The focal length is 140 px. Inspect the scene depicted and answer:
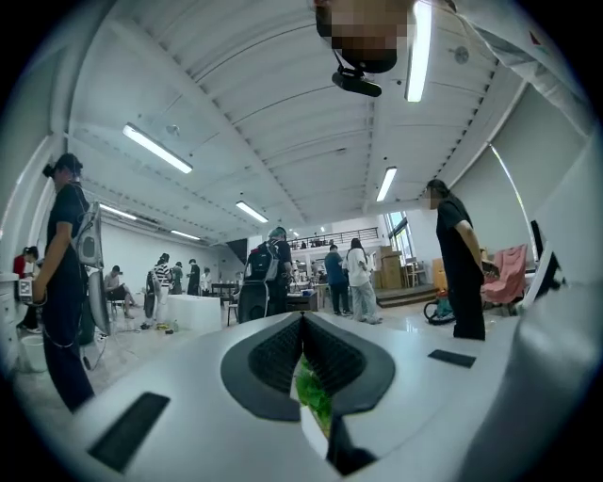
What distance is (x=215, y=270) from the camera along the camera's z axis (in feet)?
16.254

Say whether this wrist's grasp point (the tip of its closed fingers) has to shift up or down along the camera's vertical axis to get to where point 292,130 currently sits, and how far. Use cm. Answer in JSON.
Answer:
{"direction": "up", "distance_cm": 162.3}

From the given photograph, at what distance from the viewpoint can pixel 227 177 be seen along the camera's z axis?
2.438 meters

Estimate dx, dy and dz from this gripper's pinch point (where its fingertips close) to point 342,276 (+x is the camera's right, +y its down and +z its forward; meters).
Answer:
(0.924, 0.687, 2.920)

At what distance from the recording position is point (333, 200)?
371.9cm

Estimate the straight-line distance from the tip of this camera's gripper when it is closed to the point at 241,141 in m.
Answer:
2.325

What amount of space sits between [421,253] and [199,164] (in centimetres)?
618.6

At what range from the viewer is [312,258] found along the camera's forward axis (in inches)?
200.15

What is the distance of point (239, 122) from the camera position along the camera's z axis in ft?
4.764

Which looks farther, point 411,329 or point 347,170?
point 347,170

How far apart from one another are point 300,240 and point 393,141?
4.116m

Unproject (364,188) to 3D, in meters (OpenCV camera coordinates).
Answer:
(1.556, -1.323, 3.180)

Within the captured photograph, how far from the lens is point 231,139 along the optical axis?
1.547 m

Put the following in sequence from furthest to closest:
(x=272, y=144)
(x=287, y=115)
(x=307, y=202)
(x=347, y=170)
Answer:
(x=307, y=202) > (x=347, y=170) > (x=272, y=144) > (x=287, y=115)

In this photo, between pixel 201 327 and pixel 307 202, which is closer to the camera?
pixel 201 327

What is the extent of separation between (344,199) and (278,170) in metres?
1.961

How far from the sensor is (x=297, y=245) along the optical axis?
525.0cm

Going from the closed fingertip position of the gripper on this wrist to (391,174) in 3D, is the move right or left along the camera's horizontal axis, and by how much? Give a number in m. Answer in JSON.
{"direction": "right", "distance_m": 1.621}

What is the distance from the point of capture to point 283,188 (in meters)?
3.024

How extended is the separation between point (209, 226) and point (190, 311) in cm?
317.9

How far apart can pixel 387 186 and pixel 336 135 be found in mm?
1514

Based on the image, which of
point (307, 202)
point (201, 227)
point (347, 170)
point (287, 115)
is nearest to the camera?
point (287, 115)

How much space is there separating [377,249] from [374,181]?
2917 millimetres

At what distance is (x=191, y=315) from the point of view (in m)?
2.113

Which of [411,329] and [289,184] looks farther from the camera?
[289,184]

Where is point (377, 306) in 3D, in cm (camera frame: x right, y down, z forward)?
(201.8, 167.0, 328.8)

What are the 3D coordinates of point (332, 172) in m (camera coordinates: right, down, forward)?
(0.631, -1.394, 2.621)
